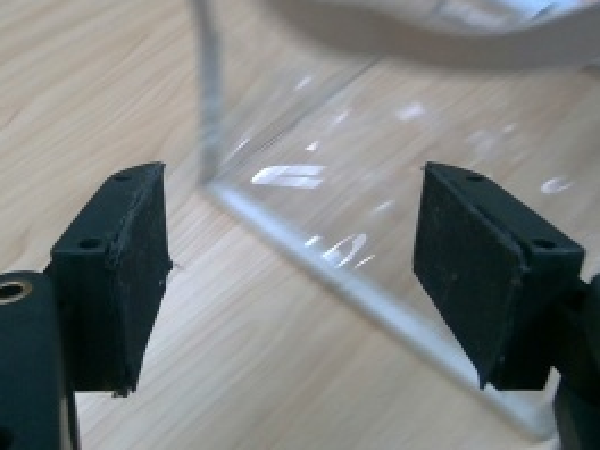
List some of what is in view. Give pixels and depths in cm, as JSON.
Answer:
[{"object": "pouch", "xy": [369, 169], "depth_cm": 30.2}]

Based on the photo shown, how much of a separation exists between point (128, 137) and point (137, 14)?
5.80 inches

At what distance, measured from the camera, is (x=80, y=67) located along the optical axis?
14.00 inches

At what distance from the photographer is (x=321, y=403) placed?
8.68 inches

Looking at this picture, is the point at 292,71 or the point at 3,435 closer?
the point at 3,435

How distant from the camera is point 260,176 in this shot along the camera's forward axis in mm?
296

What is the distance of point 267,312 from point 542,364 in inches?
6.72

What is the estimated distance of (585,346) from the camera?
7.7 cm

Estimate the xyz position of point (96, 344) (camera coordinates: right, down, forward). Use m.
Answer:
(-0.033, 0.019, 0.078)

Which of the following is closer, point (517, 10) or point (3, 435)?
point (3, 435)

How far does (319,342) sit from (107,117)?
20.9 cm

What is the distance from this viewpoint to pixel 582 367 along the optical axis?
0.077 meters

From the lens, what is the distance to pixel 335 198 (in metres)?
0.288

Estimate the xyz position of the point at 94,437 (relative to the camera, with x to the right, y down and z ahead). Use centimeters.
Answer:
(-8.9, 9.2, 20.9)

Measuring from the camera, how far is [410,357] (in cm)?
23.3

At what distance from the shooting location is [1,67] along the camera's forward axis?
0.353 meters

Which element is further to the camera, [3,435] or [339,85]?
[339,85]

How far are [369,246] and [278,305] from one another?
0.195 feet
